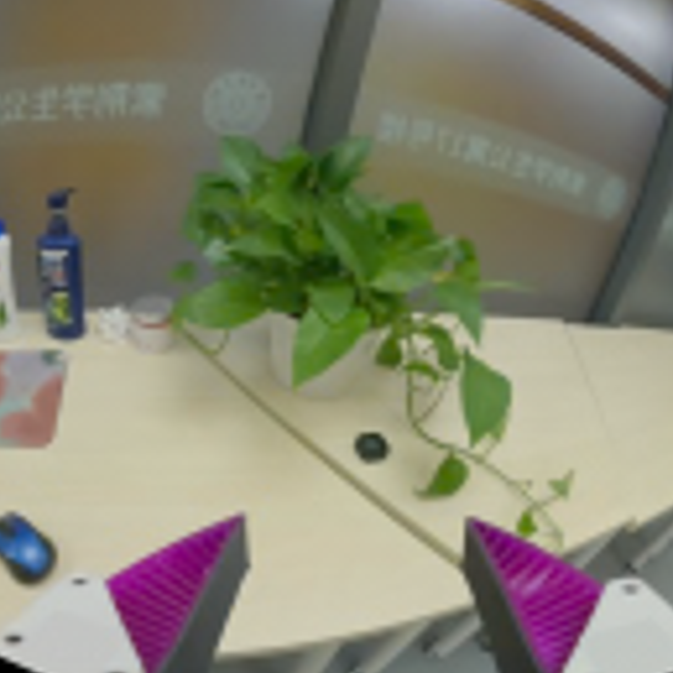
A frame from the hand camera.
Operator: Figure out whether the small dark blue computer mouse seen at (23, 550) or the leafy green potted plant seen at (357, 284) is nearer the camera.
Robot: the small dark blue computer mouse
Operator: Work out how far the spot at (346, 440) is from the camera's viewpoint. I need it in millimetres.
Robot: 614 mm from the camera.
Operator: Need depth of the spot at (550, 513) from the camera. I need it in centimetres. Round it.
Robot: Estimated at 56 cm.
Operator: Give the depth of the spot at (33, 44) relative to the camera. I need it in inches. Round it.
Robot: 21 in, roughly.
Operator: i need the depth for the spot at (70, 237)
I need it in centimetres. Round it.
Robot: I'd estimate 59 cm.
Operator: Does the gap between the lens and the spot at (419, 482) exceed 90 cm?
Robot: no
